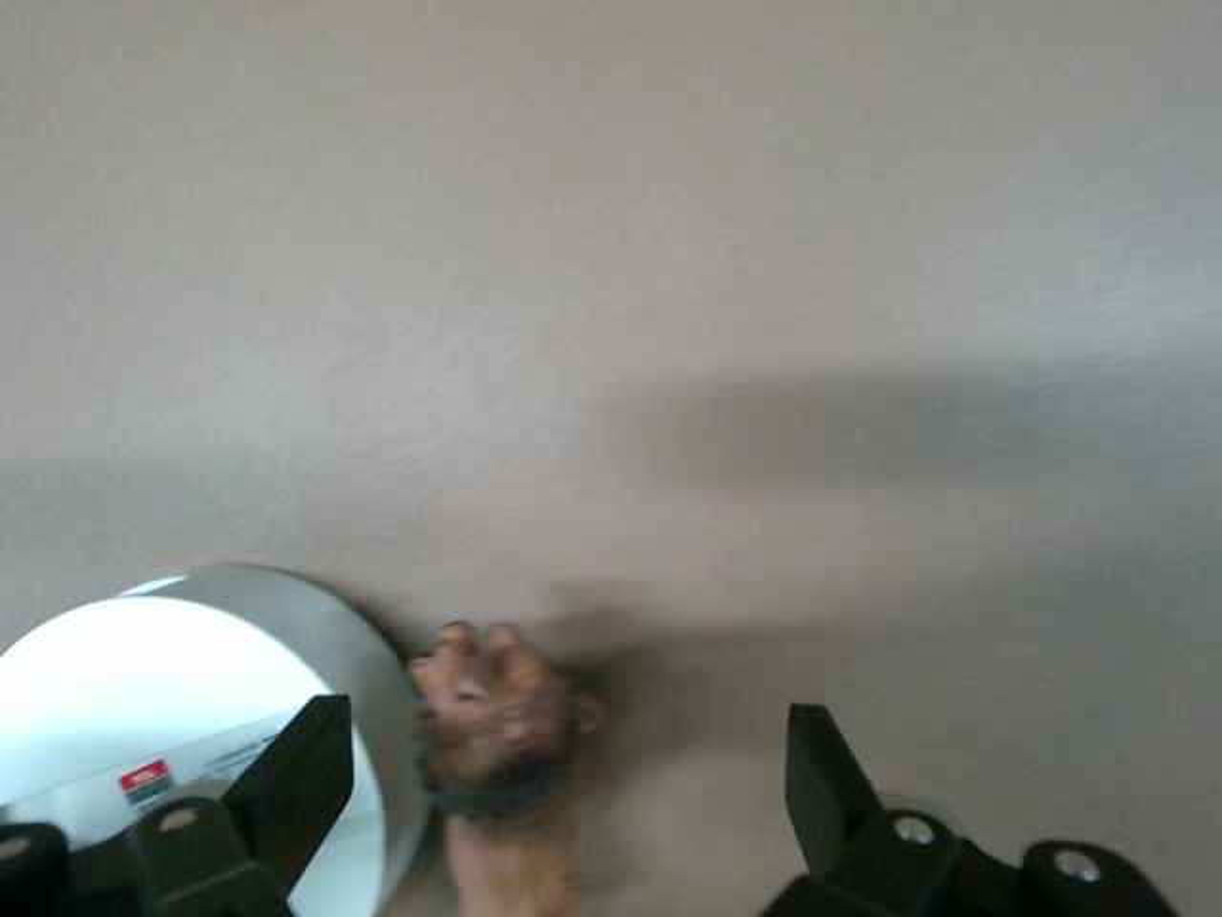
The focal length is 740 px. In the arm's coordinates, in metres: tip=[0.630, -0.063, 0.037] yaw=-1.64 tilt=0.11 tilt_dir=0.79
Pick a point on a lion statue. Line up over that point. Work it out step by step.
Lion statue: at (499, 736)
Spot straight below the gripper: (570, 746)
Gap right in the image ≈ -0.010 m
Gap up in the image ≈ 0.010 m
Image right, in the arm's axes = (cos(yaw), sin(yaw)) = (cos(-1.64), sin(-1.64)) = (-0.069, -0.998)
Image up, in the arm's axes = (-sin(yaw), cos(yaw)) = (0.998, -0.069)
Move = gap right × image right + gap up × image up = -0.010 × (-0.069, -0.998) + 0.010 × (0.998, -0.069) = (0.011, 0.009) m
New position = tip + move = (0.630, -0.063) + (0.011, 0.009) = (0.641, -0.054) m
Distance to move = √(0.011² + 0.009²) = 0.014 m
Already lined up (within 0.02 m)? 0.014 < 0.02, so yes
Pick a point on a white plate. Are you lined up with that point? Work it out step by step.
White plate: at (212, 707)
Spot straight below the gripper: (570, 746)
Gap right in the image ≈ -0.092 m
Gap up in the image ≈ 0.003 m
Image right, in the arm's axes = (cos(yaw), sin(yaw)) = (cos(-1.64), sin(-1.64)) = (-0.069, -0.998)
Image up, in the arm's axes = (-sin(yaw), cos(yaw)) = (0.998, -0.069)
Move = gap right × image right + gap up × image up = -0.092 × (-0.069, -0.998) + 0.003 × (0.998, -0.069) = (0.009, 0.092) m
New position = tip + move = (0.630, -0.063) + (0.009, 0.092) = (0.639, 0.029) m
Distance to move = √(0.009² + 0.092²) = 0.092 m
Lined up (within 0.02 m)? 0.092 ≥ 0.02, so no
